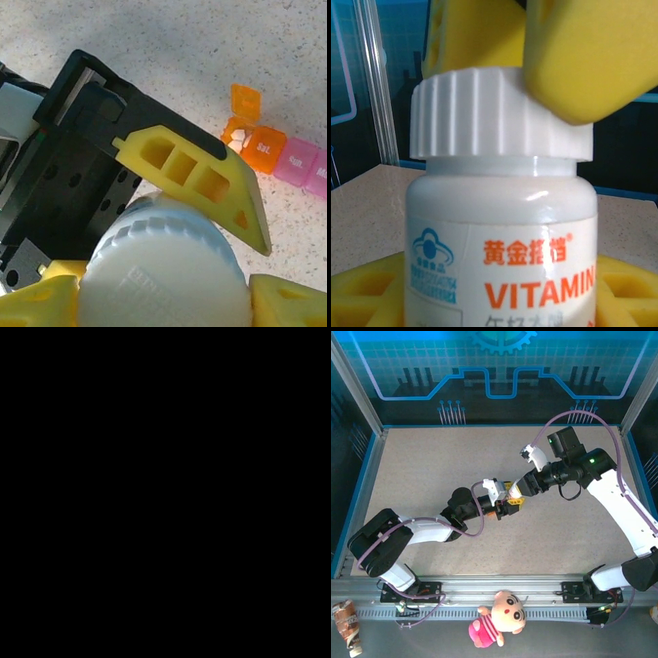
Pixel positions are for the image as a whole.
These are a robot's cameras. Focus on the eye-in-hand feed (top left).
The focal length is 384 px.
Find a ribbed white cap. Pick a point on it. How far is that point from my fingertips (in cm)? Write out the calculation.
Where the fingertips would meet: at (163, 294), depth ≈ 9.3 cm
Ribbed white cap: at (166, 290), depth ≈ 8.4 cm
Forward = object depth - fingertip depth = 8.4 - 9.3 = -0.9 cm
Right of the fingertips ≈ 0.1 cm
Down from the fingertips ≈ -0.4 cm
Distance = sqrt(forward^2 + right^2 + down^2) = sqrt((-0.9)^2 + 0.1^2 + (-0.4)^2) = 1.0 cm
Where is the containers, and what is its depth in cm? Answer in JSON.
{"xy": [288, 158], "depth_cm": 33.5}
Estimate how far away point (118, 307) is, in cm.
8.4
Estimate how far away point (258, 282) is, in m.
0.083
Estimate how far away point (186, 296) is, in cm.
8.4
